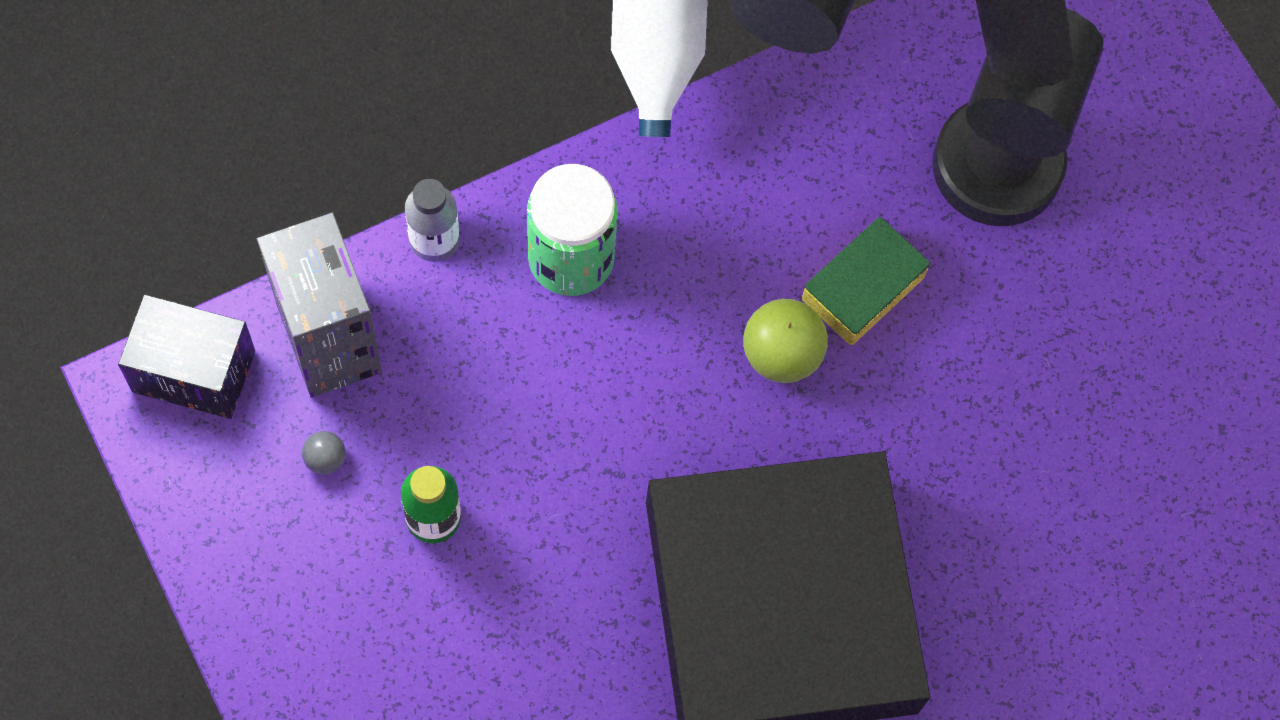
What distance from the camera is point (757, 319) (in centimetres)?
213.7

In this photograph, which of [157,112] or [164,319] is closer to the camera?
[164,319]

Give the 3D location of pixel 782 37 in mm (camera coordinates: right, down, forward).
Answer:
(119, -269, 1938)

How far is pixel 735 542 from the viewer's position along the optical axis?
204.9cm

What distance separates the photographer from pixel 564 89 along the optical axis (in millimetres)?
3186

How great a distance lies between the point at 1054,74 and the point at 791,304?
31.8 centimetres

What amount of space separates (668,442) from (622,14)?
39.8cm

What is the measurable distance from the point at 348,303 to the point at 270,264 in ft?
0.255

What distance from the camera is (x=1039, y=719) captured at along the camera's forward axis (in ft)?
6.825

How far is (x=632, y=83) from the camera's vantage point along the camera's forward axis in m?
2.167

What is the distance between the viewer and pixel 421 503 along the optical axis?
2.032 metres

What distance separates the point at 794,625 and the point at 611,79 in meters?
1.333

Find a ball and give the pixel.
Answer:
(323, 452)

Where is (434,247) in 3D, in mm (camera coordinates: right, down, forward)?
(-192, -105, 2175)

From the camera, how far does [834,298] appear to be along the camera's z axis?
7.126 feet

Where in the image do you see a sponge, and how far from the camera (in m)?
(865, 280), 2.179 m

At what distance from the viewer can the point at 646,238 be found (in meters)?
2.225

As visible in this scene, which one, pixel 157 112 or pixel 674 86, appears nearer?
pixel 674 86

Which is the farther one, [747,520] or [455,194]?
[455,194]
